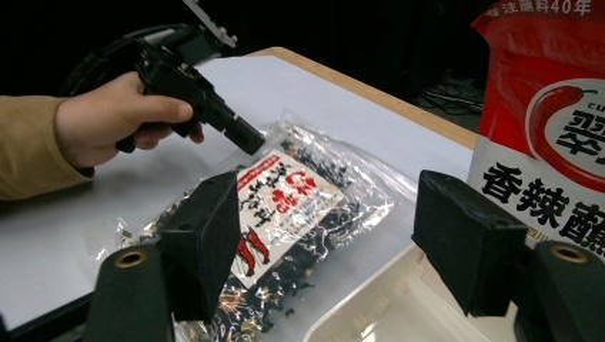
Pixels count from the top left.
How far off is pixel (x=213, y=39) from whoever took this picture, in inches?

roughly 11.9 inches

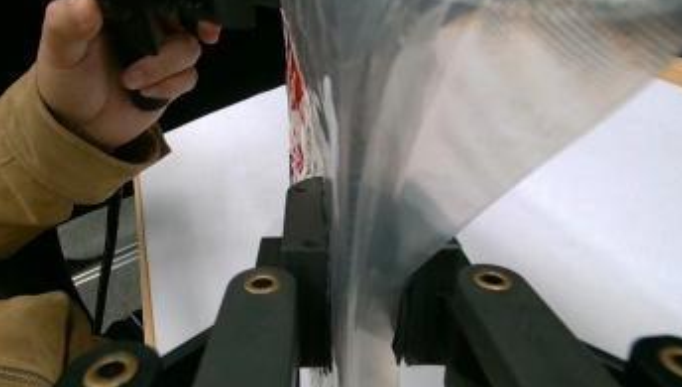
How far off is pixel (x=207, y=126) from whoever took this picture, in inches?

roughly 21.5 inches

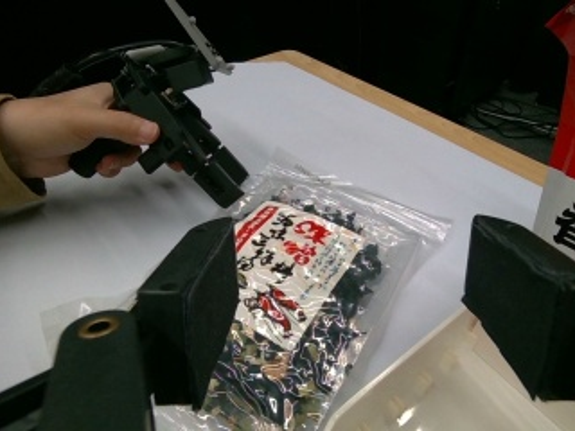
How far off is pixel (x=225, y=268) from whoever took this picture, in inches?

roughly 3.4 inches

